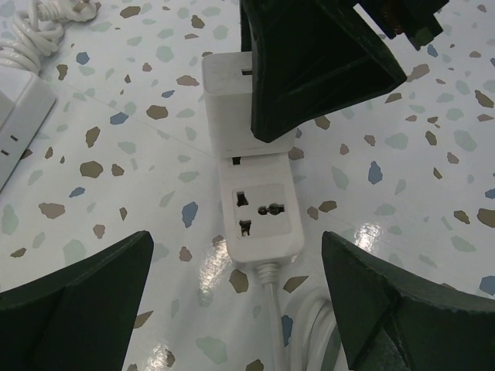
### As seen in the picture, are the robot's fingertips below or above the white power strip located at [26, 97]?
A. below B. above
A

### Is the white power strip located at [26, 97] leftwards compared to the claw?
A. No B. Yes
B

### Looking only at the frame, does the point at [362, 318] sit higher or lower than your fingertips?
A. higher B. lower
B

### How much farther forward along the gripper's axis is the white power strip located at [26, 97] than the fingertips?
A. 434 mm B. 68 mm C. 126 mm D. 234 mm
C

